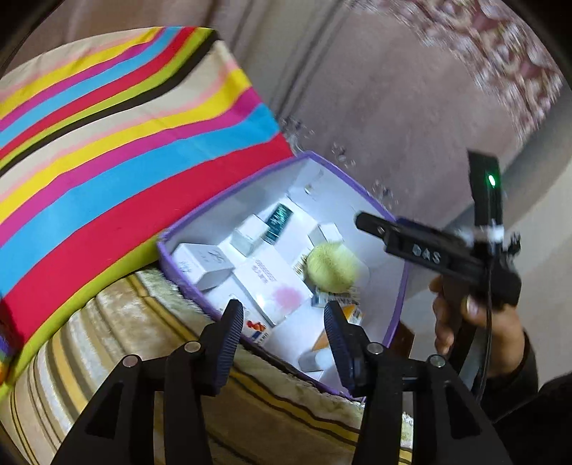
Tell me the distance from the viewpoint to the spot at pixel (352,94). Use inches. about 28.2 inches
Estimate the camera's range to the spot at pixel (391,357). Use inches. about 2.7 inches
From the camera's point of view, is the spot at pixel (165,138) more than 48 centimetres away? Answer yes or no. no
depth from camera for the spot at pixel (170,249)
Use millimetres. about 198 millimetres
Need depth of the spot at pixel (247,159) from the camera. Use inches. about 11.4 inches
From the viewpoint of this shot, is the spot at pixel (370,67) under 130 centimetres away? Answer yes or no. yes
